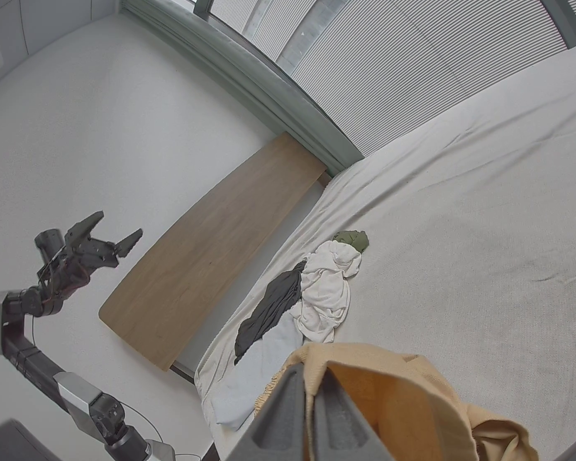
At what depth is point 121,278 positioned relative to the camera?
84.7 centimetres

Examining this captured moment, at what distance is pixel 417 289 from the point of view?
29.1 centimetres

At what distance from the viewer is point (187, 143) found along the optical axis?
1.18 meters

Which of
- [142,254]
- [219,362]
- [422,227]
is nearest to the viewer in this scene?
[422,227]

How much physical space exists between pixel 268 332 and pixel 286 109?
1.25 meters

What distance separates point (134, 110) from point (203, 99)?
1.475ft

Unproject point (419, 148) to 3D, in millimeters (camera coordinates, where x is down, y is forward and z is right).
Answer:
(-314, 688, 477)

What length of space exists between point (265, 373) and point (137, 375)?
812 mm

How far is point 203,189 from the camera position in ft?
3.77

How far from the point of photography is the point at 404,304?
290 millimetres

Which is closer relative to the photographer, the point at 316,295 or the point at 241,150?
the point at 316,295

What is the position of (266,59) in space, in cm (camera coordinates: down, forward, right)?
(-114.2, 124.0, -16.4)

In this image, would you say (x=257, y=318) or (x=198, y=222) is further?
(x=198, y=222)

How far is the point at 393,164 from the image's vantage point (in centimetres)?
77.5

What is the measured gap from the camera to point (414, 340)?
23.2cm

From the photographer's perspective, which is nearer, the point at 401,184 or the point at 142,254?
the point at 401,184

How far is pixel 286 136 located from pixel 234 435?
1532 millimetres

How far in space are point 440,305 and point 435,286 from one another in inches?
1.39

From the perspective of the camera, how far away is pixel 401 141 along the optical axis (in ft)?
3.02

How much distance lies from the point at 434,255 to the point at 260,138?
4.532 feet

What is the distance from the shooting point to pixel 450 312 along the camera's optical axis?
21.7 cm

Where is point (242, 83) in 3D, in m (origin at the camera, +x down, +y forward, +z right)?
(-0.964, 1.268, -0.312)

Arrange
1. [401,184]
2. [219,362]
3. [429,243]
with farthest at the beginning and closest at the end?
[219,362]
[401,184]
[429,243]
